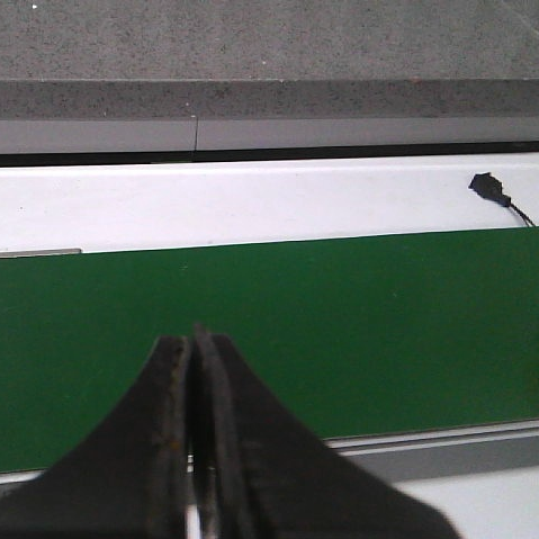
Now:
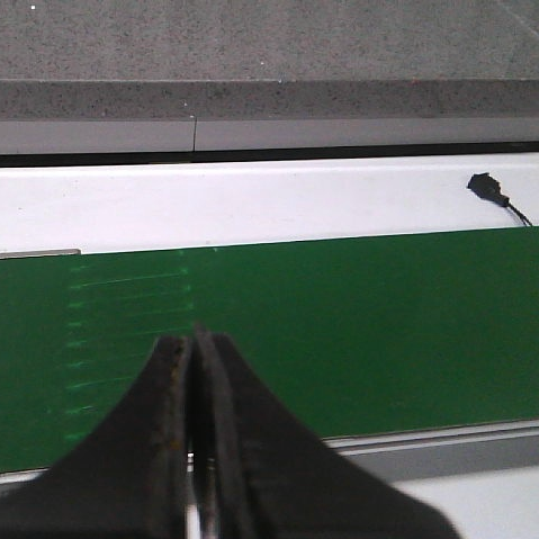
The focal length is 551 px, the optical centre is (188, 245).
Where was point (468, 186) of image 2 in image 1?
[470, 186]
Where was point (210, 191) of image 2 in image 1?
[212, 191]
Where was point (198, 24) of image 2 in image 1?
[200, 23]
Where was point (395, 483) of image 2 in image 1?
[396, 483]
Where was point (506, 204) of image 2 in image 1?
[509, 204]
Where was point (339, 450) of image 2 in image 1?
[341, 451]
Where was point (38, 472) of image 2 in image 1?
[39, 472]
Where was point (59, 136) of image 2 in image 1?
[60, 136]
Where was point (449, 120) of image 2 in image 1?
[451, 120]
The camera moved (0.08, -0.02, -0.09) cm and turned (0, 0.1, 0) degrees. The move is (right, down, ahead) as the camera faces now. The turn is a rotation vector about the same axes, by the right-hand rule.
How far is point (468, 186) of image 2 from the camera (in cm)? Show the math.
Same point in image 1: (470, 186)
Lens distortion: small
Without the rotation = (470, 186) rotated by (0, -0.1, 0) degrees = (469, 186)
Shift in x = 469 - 468 = 1 px, too small to triangulate
Estimated depth ≈ 56.3 cm
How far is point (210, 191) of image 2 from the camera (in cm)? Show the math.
Same point in image 1: (212, 191)
Lens distortion: small
Without the rotation = (212, 191) rotated by (0, -0.1, 0) degrees = (211, 191)
Shift in x = 211 - 210 = 1 px, too small to triangulate
Estimated depth ≈ 54.5 cm
